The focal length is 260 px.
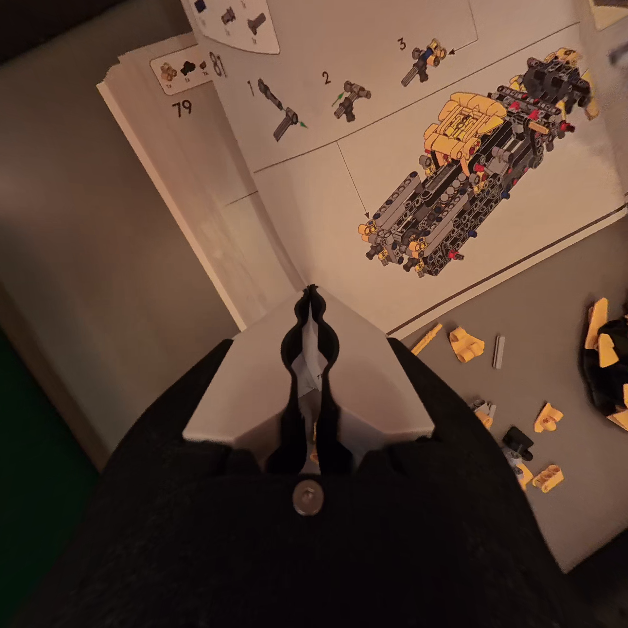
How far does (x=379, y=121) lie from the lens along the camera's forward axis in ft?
0.506

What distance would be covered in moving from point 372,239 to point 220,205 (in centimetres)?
9.0

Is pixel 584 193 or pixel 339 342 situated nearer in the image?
pixel 339 342

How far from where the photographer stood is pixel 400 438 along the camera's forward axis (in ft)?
0.210

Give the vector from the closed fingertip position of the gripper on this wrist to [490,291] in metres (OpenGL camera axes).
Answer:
(0.123, 0.001, -0.031)

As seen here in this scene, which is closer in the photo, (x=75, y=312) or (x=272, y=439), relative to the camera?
(x=272, y=439)

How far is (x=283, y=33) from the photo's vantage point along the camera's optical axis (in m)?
0.140

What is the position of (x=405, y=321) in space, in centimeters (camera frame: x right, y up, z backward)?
(6.0, -0.5, -17.1)

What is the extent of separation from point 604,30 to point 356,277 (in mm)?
230

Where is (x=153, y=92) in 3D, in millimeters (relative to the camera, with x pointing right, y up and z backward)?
(-80, 111, -131)

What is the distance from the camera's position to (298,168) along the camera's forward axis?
14.9 centimetres

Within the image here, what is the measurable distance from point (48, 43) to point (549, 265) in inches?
12.42

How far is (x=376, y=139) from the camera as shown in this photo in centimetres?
15.5

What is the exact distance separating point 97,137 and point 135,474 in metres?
0.157

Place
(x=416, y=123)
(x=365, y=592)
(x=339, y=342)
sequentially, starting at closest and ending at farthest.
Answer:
(x=365, y=592) < (x=339, y=342) < (x=416, y=123)

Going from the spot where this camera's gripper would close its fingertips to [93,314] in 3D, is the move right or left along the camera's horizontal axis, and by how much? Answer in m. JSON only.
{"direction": "left", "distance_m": 0.114}

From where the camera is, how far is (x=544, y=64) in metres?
0.162

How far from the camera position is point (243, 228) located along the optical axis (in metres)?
0.147

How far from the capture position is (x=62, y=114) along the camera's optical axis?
0.125 meters

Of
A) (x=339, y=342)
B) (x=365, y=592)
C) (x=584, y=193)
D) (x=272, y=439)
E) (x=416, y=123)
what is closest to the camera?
(x=365, y=592)

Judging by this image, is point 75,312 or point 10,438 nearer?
point 10,438

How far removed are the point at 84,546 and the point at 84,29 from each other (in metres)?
0.203

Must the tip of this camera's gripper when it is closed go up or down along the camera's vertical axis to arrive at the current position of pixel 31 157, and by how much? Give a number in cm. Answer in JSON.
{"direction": "up", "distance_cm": 5.9}

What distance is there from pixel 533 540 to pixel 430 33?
0.225 meters

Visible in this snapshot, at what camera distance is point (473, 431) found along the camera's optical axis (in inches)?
2.57

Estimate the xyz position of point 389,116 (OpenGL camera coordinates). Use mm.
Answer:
(44, 116, -155)

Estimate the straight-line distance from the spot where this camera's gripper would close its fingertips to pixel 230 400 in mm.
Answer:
92
